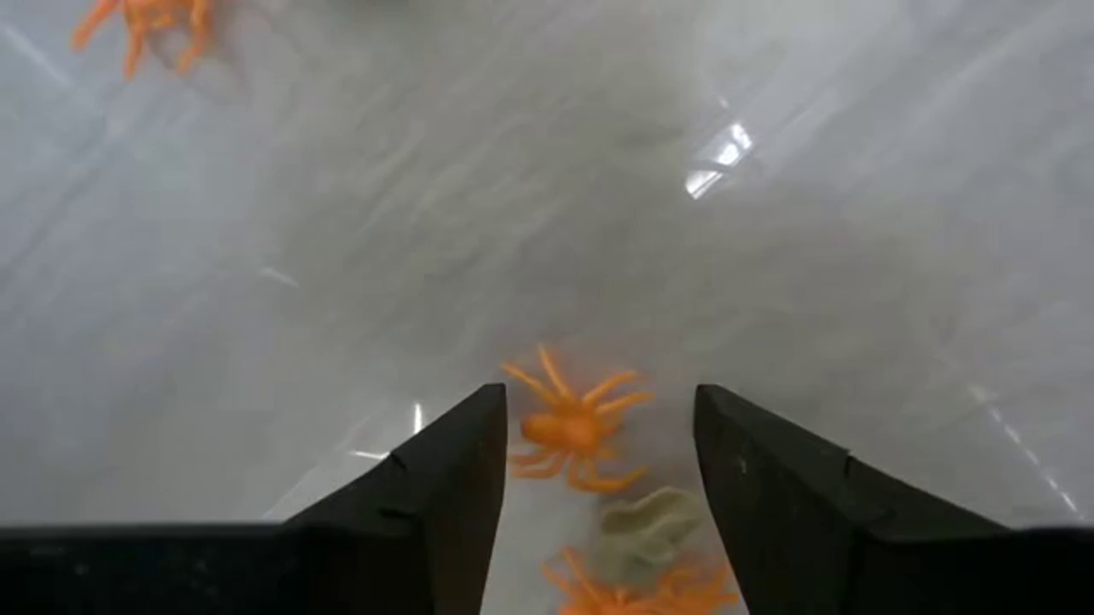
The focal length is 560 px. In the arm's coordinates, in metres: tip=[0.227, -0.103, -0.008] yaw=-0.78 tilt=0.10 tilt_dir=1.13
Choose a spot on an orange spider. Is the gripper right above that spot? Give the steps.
Orange spider: pixel (573, 419)
Spot straight below the gripper: (602, 401)
Gap right in the picture ~ -0.006 m
Gap up in the picture ~ -0.004 m
Picture right, in the arm's axes = (cos(yaw), sin(yaw)) = (cos(-0.78), sin(-0.78)) = (0.711, -0.703)
Picture up, in the arm's axes = (-sin(yaw), cos(yaw)) = (0.703, 0.711)
Move = gap right * picture right + gap up * picture up = -0.006 * (0.711, -0.703) + (-0.004) * (0.703, 0.711) = (-0.007, 0.001) m
Target = tip + move = (0.227, -0.103) + (-0.007, 0.001) = (0.220, -0.102) m
Length of the move = sqrt((-0.007)**2 + 0.001**2) = 0.007 m
Lined up (within 0.02 m)? 0.007 < 0.02, so yes
